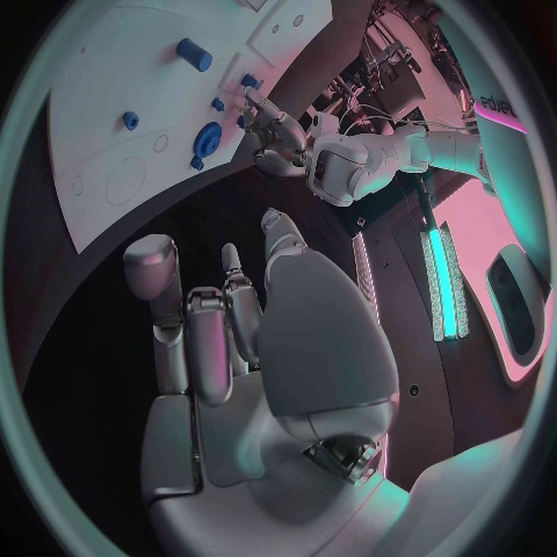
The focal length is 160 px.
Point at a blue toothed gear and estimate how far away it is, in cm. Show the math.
Pixel: (208, 139)
Edge pixels: (199, 157), (216, 123)
Size in the image = √((216 - 199)² + (157 - 123)²) = 38 px
True size ≈ 5.7 cm
Distance = focal length · true size / size in the image = 160 · 5.7 / 38 = 24.0 cm
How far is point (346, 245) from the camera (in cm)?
226.8
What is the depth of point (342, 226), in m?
2.495
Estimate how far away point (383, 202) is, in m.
2.151
